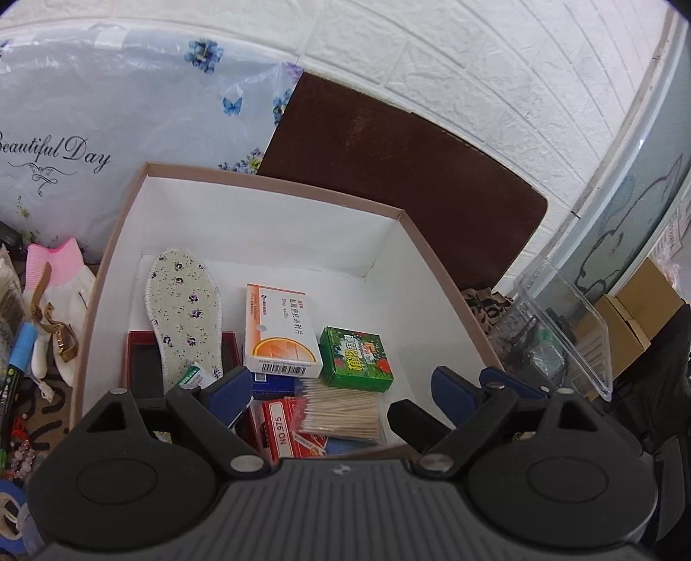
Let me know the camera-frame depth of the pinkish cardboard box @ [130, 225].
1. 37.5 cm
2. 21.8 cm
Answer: 2
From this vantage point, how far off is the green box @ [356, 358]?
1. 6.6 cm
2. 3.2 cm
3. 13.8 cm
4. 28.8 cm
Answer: 4
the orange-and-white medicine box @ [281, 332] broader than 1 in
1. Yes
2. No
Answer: 1
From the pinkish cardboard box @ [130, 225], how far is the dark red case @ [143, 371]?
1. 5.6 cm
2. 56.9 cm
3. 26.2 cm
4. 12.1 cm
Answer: 4
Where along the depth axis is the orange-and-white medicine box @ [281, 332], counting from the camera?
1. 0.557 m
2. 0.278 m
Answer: 2
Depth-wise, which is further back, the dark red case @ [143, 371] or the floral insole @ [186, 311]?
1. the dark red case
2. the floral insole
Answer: 2
